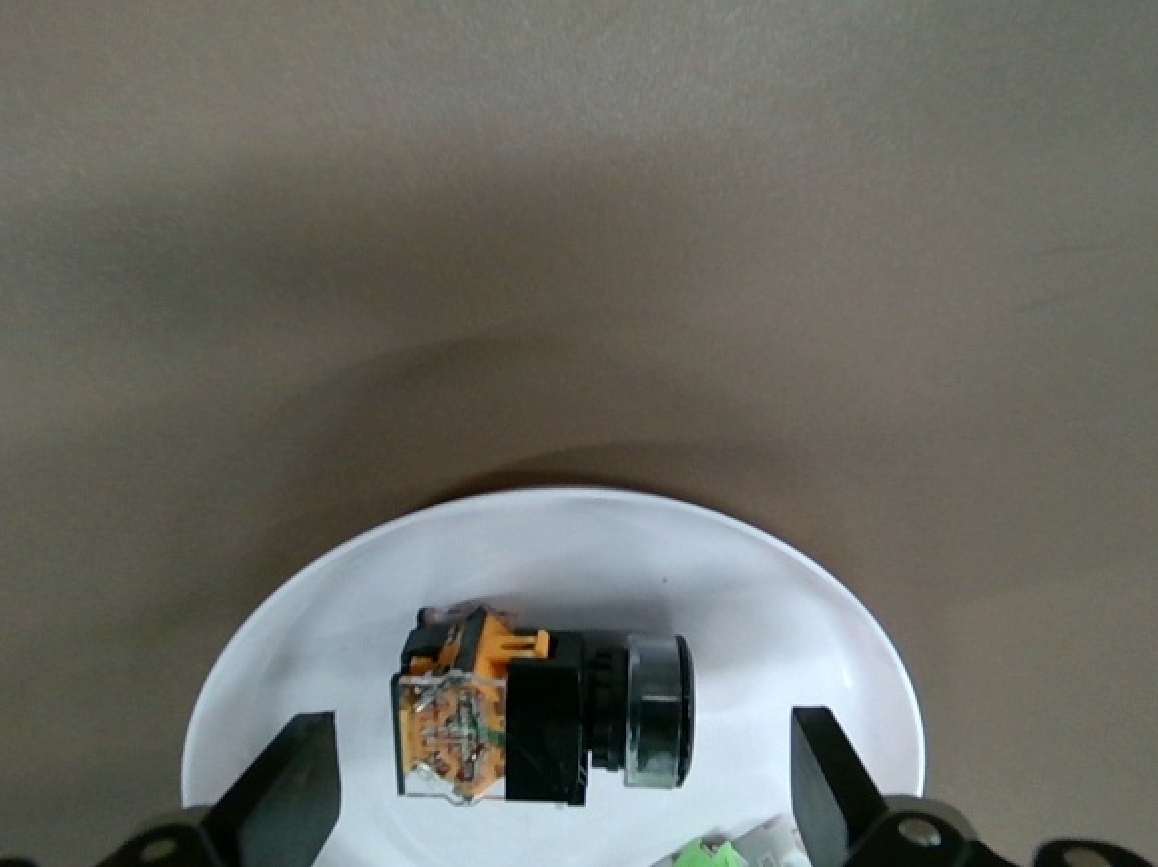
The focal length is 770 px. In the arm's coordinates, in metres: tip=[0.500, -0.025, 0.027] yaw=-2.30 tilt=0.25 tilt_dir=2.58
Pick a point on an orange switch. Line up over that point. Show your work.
Orange switch: at (541, 718)
Going straight down, the gripper lands at: (563, 707)
Gap right in the picture ≈ -0.006 m
Gap up in the picture ≈ -0.003 m
Picture right, in the arm's axes = (cos(yaw), sin(yaw)) = (cos(-2.30), sin(-2.30)) = (-0.666, -0.746)
Picture up, in the arm's axes = (-sin(yaw), cos(yaw)) = (0.746, -0.666)
Move = gap right · picture right + gap up · picture up = -0.006 · (-0.666, -0.746) + (-0.003) · (0.746, -0.666) = (0.002, 0.006) m
New position = tip + move = (0.500, -0.025) + (0.002, 0.006) = (0.502, -0.019) m
Distance to move = √(0.002² + 0.006²) = 0.006 m
Lined up to begin with (within 0.02 m)? 0.006 < 0.02, so yes
